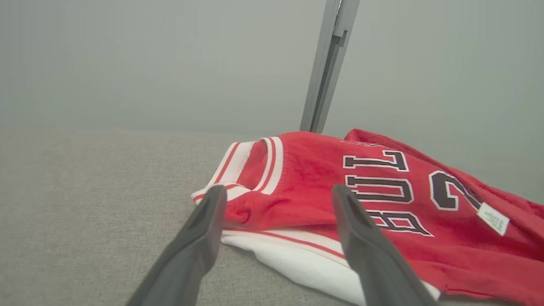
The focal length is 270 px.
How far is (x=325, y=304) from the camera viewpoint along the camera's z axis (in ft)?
0.555

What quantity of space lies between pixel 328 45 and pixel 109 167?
0.518 m

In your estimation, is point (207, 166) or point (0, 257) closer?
point (0, 257)

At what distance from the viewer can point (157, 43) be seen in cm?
55.5

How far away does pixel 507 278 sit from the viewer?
18.6 centimetres

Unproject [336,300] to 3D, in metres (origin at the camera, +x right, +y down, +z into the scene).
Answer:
(0.042, 0.097, 0.173)

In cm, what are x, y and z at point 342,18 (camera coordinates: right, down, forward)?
(15.7, -30.1, 58.7)

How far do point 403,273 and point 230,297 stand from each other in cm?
13.4

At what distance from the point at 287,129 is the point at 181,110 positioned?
26.6 centimetres

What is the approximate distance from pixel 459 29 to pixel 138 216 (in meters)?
0.777

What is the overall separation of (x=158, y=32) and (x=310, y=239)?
0.536 meters

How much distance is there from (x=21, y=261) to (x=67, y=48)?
1.710 ft

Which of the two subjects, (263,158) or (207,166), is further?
(207,166)

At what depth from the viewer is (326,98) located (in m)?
0.681

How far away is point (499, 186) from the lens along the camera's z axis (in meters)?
0.349

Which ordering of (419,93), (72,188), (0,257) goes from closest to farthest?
(0,257), (72,188), (419,93)

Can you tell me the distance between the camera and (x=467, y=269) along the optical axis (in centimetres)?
18.5

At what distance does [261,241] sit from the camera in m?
0.189

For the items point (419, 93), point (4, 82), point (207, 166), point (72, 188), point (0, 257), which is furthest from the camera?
point (419, 93)

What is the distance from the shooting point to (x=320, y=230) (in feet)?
0.648

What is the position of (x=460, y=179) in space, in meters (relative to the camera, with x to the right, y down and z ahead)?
(0.176, 0.024, 0.239)

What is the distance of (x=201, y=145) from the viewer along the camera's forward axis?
338 mm

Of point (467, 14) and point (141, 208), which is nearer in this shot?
point (141, 208)
